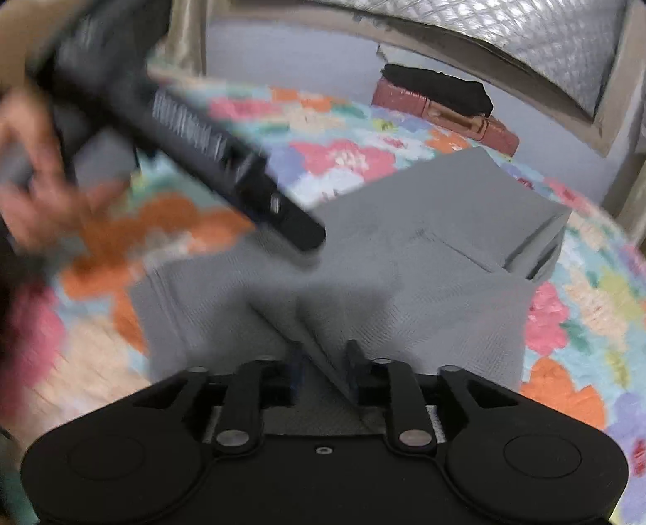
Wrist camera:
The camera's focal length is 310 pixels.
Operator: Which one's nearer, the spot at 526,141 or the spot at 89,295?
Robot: the spot at 89,295
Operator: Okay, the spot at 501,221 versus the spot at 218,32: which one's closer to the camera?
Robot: the spot at 501,221
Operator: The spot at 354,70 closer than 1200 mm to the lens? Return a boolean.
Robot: true
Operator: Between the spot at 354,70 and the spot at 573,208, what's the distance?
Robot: 795 mm
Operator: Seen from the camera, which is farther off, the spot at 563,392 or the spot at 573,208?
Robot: the spot at 573,208
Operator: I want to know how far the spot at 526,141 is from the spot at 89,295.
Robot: 1282 mm
